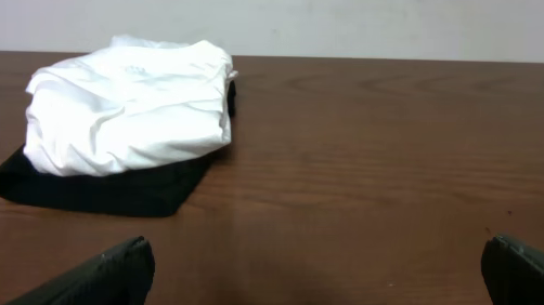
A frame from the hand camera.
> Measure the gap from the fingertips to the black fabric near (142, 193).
about 26.2 cm
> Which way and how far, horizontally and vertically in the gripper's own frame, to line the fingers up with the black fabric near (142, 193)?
15.5 cm to the left / 11.2 cm down
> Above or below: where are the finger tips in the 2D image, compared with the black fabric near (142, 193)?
below
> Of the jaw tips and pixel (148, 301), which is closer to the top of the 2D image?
the jaw tips
